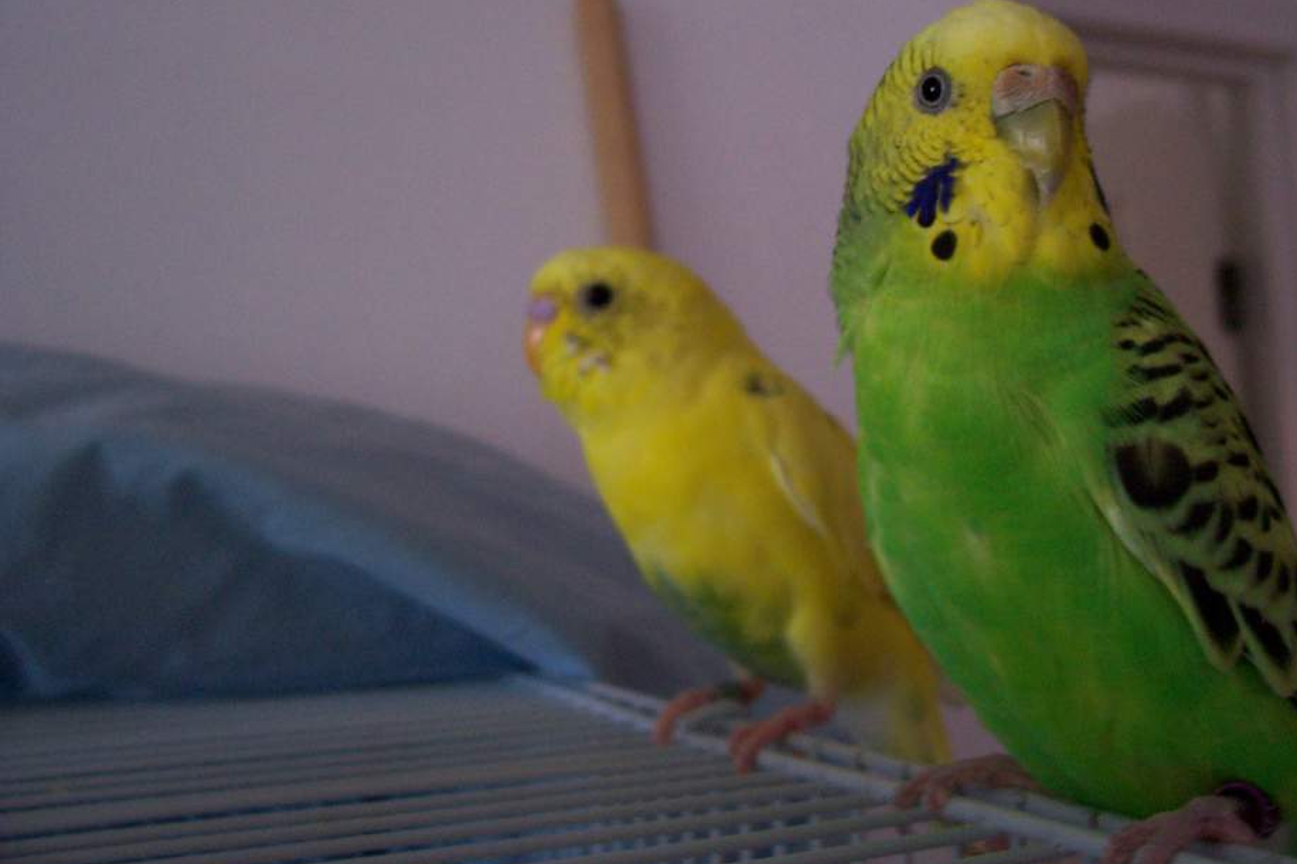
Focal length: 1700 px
**Question:** Grasp planning: width of the yellow budgie @ (729, 500)? No need to be exact.
**Answer:** For the yellow budgie @ (729, 500), the width is 5cm.

